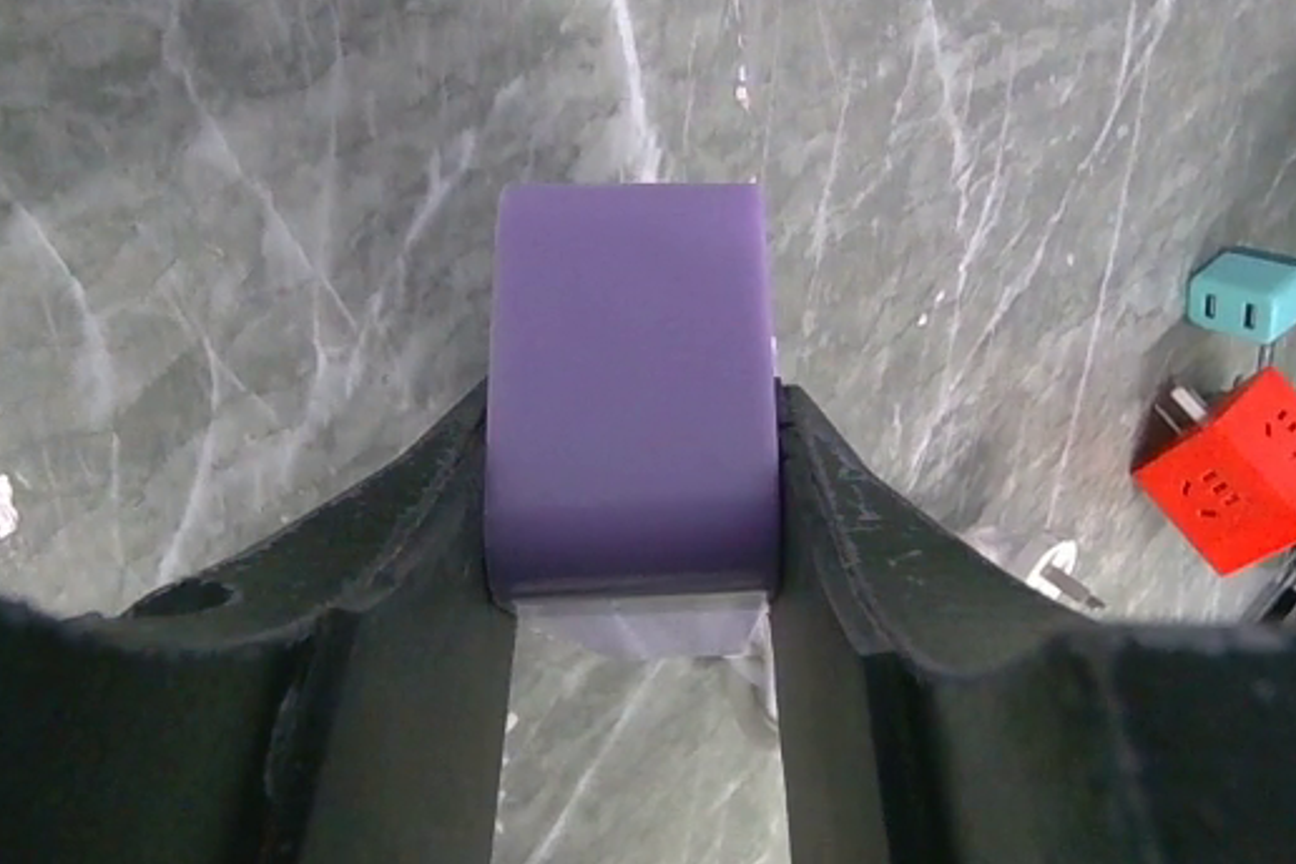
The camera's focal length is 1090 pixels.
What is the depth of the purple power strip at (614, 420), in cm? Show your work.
Physical size ~ 3.1 cm
Edge pixels: (488, 420), (774, 420)
Size in the image = 774 - 488 = 286 px
Depth = focal length * physical size / size in the image = 1090 * 3.1 / 286 = 11.8 cm
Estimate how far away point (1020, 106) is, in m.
0.36
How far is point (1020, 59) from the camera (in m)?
0.36
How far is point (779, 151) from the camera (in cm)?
28.7
